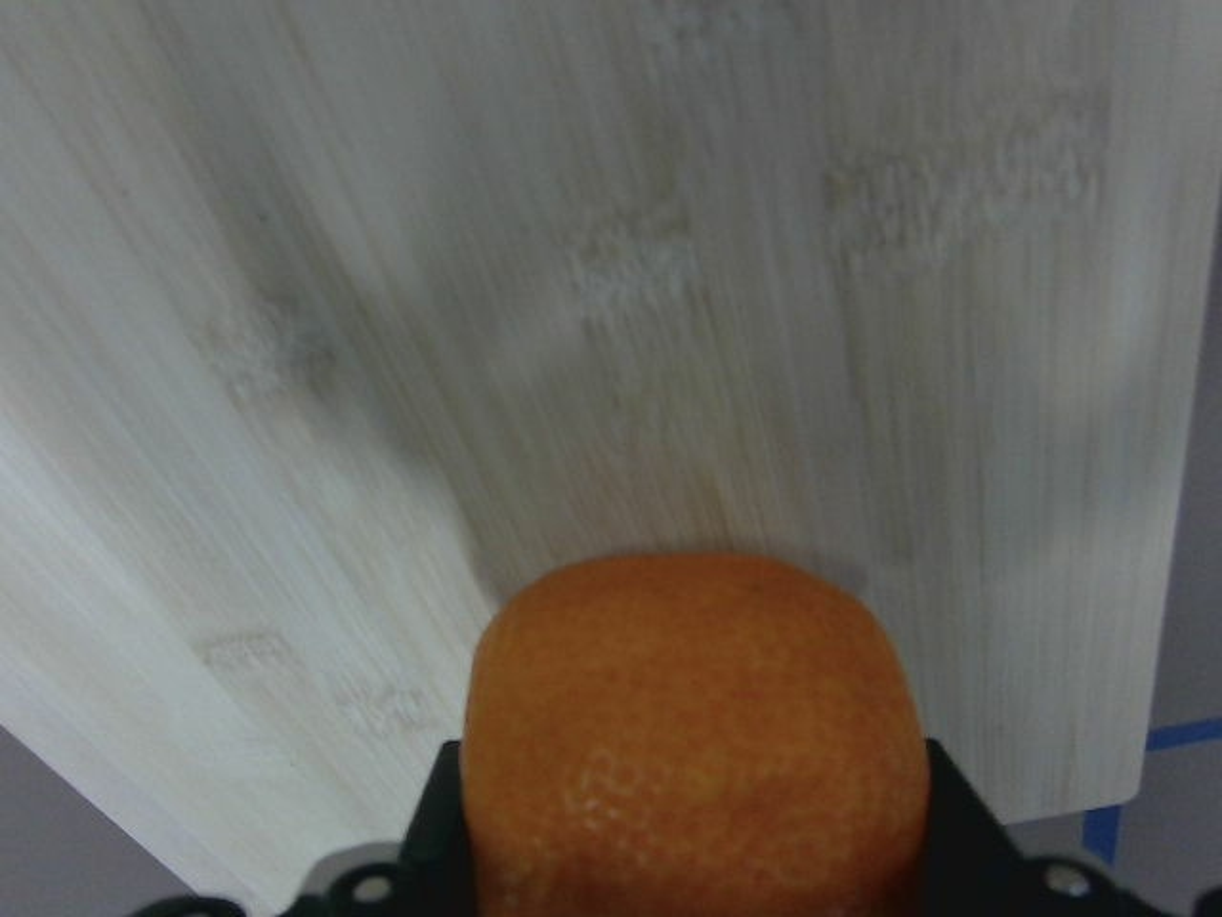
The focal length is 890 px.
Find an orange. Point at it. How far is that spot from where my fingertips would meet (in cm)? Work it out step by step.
Where the fingertips would meet: at (684, 779), depth ~ 16.0 cm
Orange: at (694, 740), depth ~ 11.9 cm
Ahead = object depth - fingertip depth = 11.9 - 16.0 = -4.1 cm
Right of the fingertips ~ -0.2 cm
Down from the fingertips ~ -2.0 cm
Distance = sqrt(ahead**2 + right**2 + down**2) = sqrt((-4.1)**2 + (-0.2)**2 + (-2.0)**2) = 4.6 cm
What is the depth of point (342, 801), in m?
0.208
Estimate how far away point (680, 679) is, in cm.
12.4
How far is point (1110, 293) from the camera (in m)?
0.132
